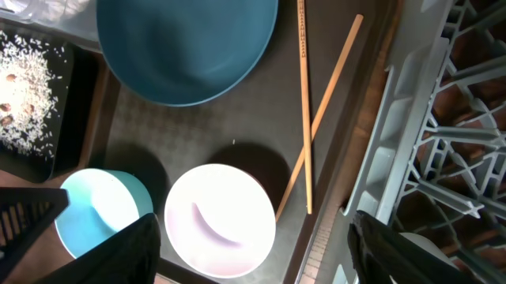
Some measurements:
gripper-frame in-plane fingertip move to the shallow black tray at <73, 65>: left: 0.213 m, up: 0.027 m
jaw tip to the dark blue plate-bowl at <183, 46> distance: 0.272 m
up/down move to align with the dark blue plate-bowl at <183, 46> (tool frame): up: 0.047 m
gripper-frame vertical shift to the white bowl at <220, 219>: down: 0.134 m
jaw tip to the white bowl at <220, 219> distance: 0.210 m
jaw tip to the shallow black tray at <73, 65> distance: 0.321 m
